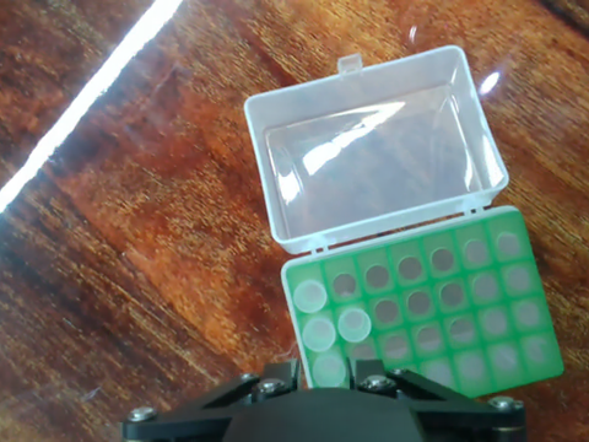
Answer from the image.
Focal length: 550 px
The depth at point (82,276) is 42.0 centimeters.
The depth at point (230,75) is 41.9 centimeters.
The depth at point (358,298) is 27.2 centimeters.
The depth at point (338,240) is 29.9 centimeters.
The depth at point (342,296) is 27.2 centimeters.
The depth at point (114,114) is 42.4 centimeters.
Point (491,391) sits 26.7 centimeters from the camera.
